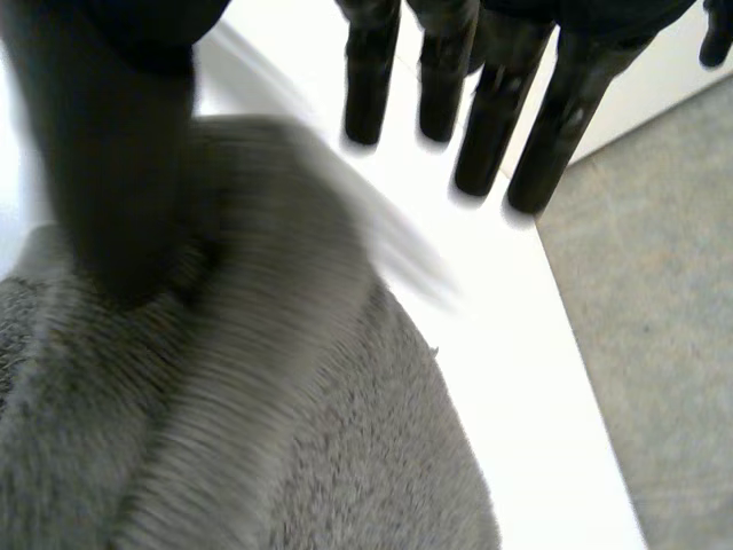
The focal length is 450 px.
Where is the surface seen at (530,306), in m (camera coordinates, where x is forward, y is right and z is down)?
(0.631, 0.236, 0.049)

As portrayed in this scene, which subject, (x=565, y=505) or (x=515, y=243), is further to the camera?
(x=515, y=243)

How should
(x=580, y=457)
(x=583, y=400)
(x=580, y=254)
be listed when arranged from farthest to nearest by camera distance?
(x=580, y=254) > (x=583, y=400) > (x=580, y=457)

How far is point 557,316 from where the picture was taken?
0.699m

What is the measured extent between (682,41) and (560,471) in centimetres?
67.5

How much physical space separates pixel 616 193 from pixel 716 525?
1.661 ft

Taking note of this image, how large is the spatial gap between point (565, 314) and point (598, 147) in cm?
33.2

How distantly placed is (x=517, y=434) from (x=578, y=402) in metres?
0.218

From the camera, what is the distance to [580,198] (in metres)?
0.830

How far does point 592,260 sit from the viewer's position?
2.482ft

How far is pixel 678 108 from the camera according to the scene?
2.527 feet

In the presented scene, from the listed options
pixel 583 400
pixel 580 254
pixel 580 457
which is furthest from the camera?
pixel 580 254

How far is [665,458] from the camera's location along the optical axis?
56.8 cm

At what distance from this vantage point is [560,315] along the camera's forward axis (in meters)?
0.712

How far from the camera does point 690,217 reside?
677 millimetres

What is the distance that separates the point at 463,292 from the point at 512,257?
0.721ft

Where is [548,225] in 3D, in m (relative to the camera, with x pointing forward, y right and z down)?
(0.854, 0.352, -0.087)

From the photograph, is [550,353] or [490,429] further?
[550,353]

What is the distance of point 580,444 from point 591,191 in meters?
0.480

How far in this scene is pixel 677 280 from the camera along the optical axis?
65.1 centimetres

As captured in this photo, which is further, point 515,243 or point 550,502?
point 515,243

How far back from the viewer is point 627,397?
630 millimetres

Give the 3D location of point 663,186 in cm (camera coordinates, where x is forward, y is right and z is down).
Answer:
(72.8, 49.1, -13.8)
